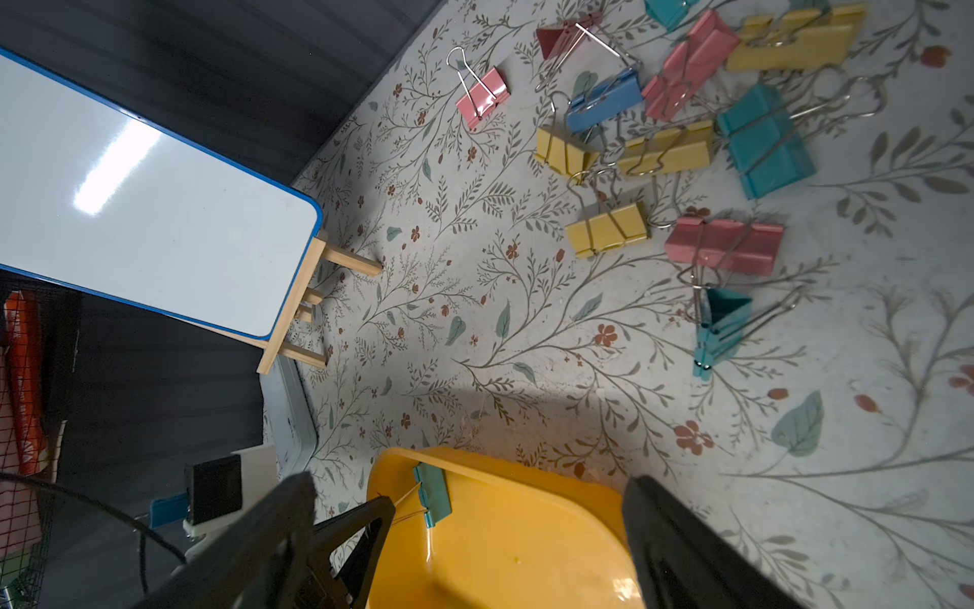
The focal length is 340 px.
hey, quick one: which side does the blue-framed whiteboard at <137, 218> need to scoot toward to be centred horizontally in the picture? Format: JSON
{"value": "right"}
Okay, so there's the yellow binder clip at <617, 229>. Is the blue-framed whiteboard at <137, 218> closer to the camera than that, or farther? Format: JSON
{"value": "farther"}
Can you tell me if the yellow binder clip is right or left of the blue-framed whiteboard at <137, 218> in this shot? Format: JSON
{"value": "right"}
